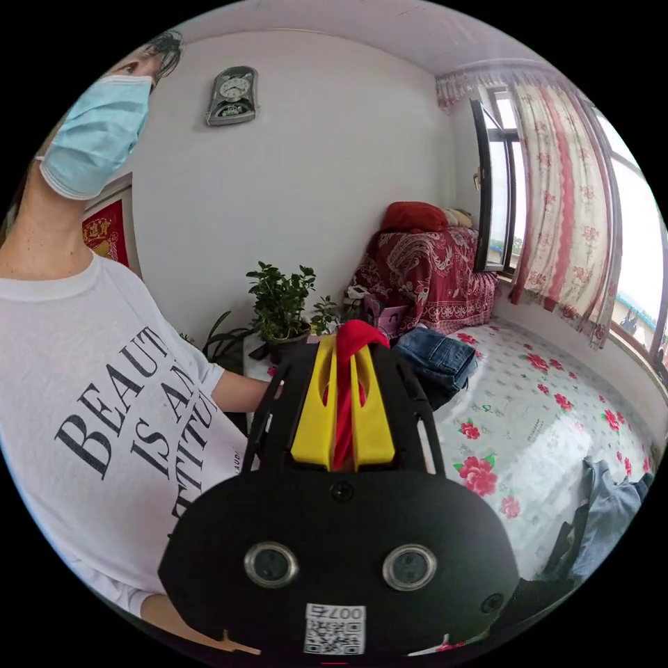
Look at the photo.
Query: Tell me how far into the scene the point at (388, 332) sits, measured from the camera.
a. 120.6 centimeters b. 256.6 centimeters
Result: a. 120.6 centimeters
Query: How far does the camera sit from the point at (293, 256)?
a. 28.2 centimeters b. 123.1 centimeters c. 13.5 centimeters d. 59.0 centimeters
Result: b. 123.1 centimeters
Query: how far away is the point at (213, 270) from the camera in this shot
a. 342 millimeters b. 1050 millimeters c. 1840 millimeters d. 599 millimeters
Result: b. 1050 millimeters
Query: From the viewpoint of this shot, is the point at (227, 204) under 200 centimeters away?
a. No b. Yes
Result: b. Yes
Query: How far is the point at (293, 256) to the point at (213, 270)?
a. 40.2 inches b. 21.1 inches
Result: b. 21.1 inches
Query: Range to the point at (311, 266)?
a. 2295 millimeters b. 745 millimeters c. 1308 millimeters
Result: c. 1308 millimeters
